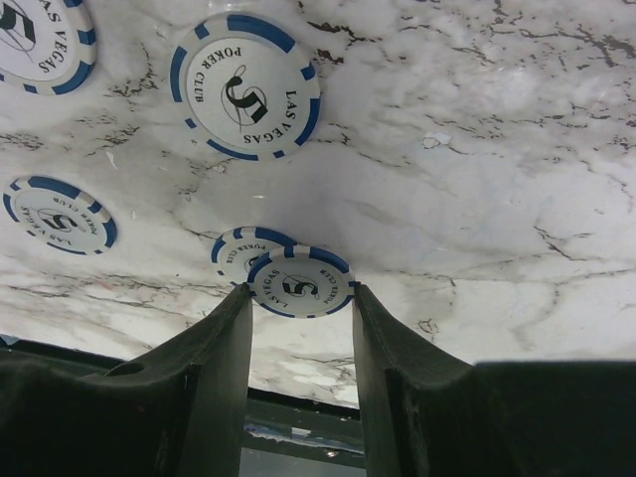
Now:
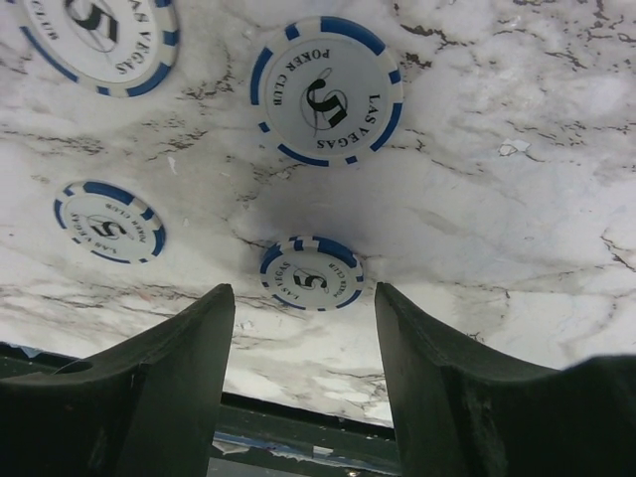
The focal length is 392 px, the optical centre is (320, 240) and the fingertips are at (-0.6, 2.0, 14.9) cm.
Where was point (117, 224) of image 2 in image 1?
[67, 217]
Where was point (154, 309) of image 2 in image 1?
[118, 298]
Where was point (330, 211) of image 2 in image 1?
[269, 203]
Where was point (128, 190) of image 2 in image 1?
[73, 184]
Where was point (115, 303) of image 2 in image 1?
[80, 292]
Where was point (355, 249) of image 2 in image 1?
[299, 240]
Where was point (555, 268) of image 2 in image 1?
[494, 257]
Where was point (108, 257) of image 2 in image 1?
[64, 249]
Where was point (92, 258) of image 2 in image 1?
[50, 250]
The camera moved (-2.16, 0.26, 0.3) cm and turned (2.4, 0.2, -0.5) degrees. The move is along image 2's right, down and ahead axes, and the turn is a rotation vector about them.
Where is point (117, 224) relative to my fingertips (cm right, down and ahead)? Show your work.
Match in image 1: (67, 217)
Lens distortion: small
With the camera's turn undone = (67, 217) rotated by (-2.4, -0.2, 0.5) degrees = (66, 231)
Parallax in x = 66 - 117 = -51 px
Pixels from centre = 66 - 320 = -254 px
Depth = (focal length · move right - pixels from centre · move ahead) / parallax = (392 · (-2.16) - (-254) · 0.3) / (-51) = (-846.72 - (-76.2)) / (-51) = -770.52 / (-51) = 15.1 cm
Right of the camera = (x - centre x) · depth / focal length = (117 - 320) · 15.1 / 392 = -7.8 cm
Down from the camera = (y - centre y) · depth / focal length = (224 - 240) · 15.1 / 392 = -0.6 cm
From the fingertips = (right, down, depth) - fingertips = (-7.8, -0.6, 15.1) - (-0.6, 2.0, 14.9) = (-7.2, -2.6, 0.2) cm
Would the fingertips close on that exact spot? no
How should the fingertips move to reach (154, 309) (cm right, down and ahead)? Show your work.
Match in image 1: (118, 298)
Lens distortion: small
With the camera's turn undone = (118, 298) rotated by (-2.4, -0.2, 0.5) degrees = (114, 313)
Parallax in x = 114 - 154 = -40 px
Pixels from centre = 114 - 320 = -206 px
Depth = (focal length · move right - pixels from centre · move ahead) / parallax = (392 · (-2.16) - (-206) · 0.3) / (-40) = (-846.72 - (-61.8)) / (-40) = -784.92 / (-40) = 19.6 cm
Right of the camera = (x - centre x) · depth / focal length = (154 - 320) · 19.6 / 392 = -8.3 cm
Down from the camera = (y - centre y) · depth / focal length = (309 - 240) · 19.6 / 392 = 3.5 cm
From the fingertips = (right, down, depth) - fingertips = (-8.3, 3.5, 19.6) - (-0.6, 2.0, 14.9) = (-7.7, 1.5, 4.7) cm
Would the fingertips close on that exact spot? no
